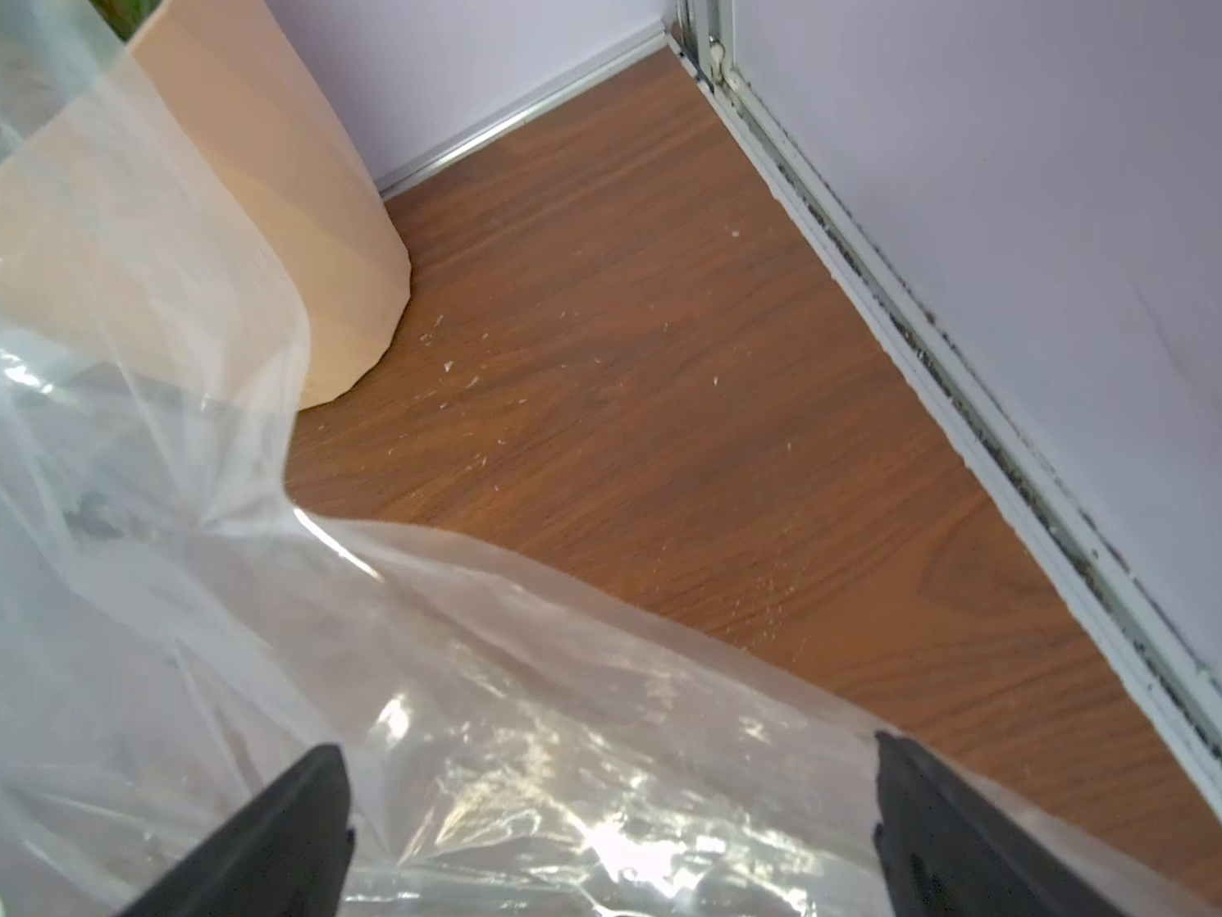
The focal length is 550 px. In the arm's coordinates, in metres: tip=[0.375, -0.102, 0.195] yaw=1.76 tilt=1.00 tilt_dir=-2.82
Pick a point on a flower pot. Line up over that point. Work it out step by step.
Flower pot: pixel (216, 57)
Going straight down, the gripper lands at: (661, 789)
Error right in the picture ≈ -0.153 m
Error up in the picture ≈ 0.243 m
Picture right, in the arm's axes = (cos(yaw), sin(yaw)) = (cos(1.76), sin(1.76)) = (-0.188, 0.982)
Picture up, in the arm's axes = (-sin(yaw), cos(yaw)) = (-0.982, -0.188)
Move = error right × picture right + error up × picture up = -0.153 × (-0.188, 0.982) + 0.243 × (-0.982, -0.188) = (-0.210, -0.196) m
Target = tip + move = (0.375, -0.102) + (-0.210, -0.196) = (0.165, -0.298) m
Length of the move = √((-0.210)² + (-0.196)²) = 0.287 m
Lined up before moving (within 0.02 m)? 0.287 ≥ 0.02, so no
